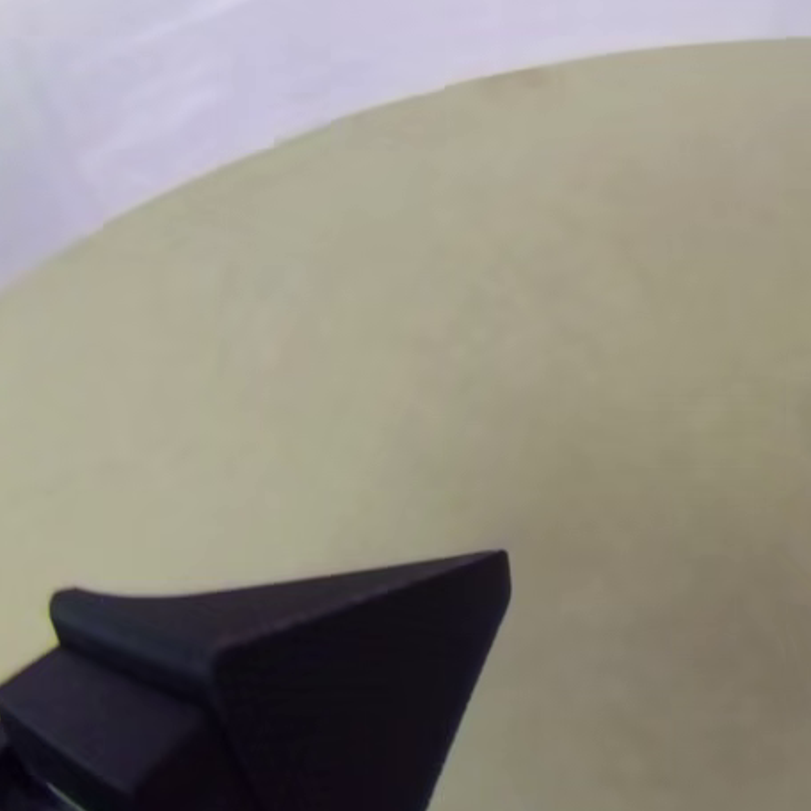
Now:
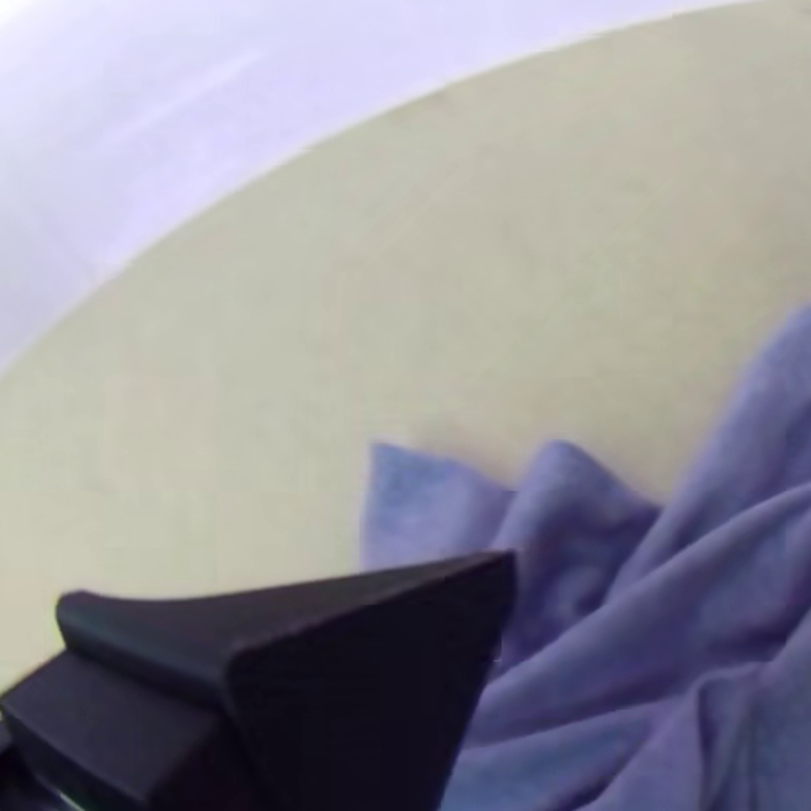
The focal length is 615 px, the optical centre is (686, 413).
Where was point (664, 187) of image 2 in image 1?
[792, 231]
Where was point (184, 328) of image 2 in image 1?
[232, 290]
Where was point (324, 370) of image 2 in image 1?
[423, 376]
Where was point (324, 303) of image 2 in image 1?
[419, 293]
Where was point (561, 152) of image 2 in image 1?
[684, 170]
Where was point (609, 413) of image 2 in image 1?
[753, 471]
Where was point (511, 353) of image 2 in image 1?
[648, 390]
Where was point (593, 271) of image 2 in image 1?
[729, 312]
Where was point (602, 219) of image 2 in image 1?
[733, 255]
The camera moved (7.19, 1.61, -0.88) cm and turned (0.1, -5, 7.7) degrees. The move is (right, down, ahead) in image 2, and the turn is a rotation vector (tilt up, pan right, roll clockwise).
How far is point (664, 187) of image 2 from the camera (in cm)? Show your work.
Match in image 1: (792, 231)
Lens distortion: too large to triangulate
Depth ≈ 27.8 cm
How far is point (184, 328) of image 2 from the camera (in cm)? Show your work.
Match in image 1: (232, 290)
Lens distortion: too large to triangulate
Depth ≈ 22.6 cm
